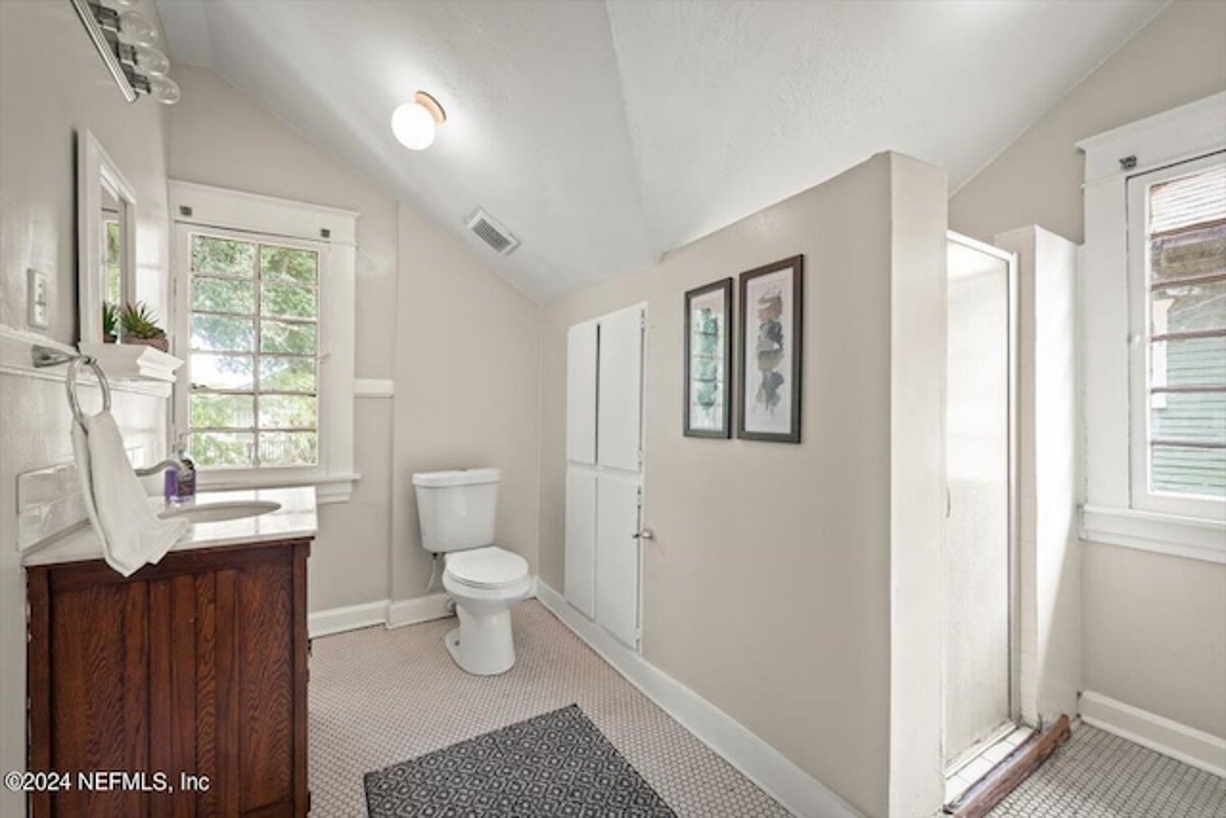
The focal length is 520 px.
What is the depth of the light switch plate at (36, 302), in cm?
114.8
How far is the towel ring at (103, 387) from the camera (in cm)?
104.8
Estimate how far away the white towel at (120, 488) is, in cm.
102.1
